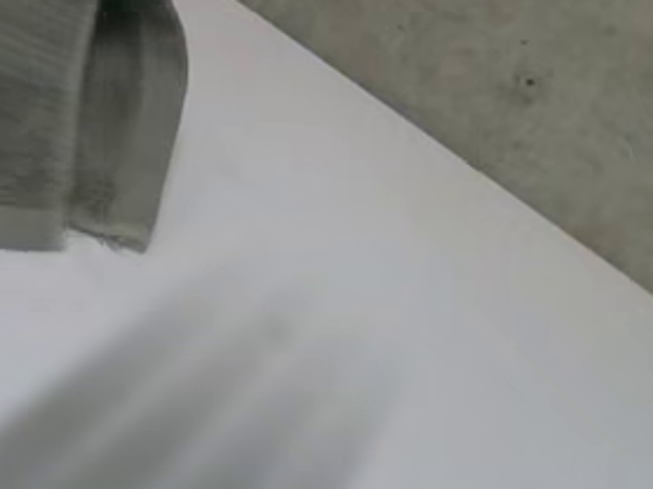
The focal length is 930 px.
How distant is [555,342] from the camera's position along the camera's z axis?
0.547 metres

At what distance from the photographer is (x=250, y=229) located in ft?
1.534

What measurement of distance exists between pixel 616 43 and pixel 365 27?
18.7cm

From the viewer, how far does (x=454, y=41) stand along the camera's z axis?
0.683 metres

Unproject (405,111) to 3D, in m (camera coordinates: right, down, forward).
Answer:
(0.061, -0.103, 0.711)

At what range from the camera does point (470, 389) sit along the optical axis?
18.11 inches

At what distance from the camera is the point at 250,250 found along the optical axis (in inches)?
17.80

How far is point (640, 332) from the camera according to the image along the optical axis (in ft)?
2.053

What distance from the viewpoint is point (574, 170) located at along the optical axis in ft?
2.248

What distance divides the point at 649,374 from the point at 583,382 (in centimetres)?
7.7

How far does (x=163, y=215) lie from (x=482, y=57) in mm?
335

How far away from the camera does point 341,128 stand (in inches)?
24.79

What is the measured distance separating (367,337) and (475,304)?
4.15 inches

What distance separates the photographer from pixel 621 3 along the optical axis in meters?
0.635

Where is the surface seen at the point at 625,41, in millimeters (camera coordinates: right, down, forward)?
(212, -144, 642)

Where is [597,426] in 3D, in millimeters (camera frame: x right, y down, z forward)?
(142, 93, 500)

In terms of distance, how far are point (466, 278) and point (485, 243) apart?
5.8cm

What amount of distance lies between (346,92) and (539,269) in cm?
19.4
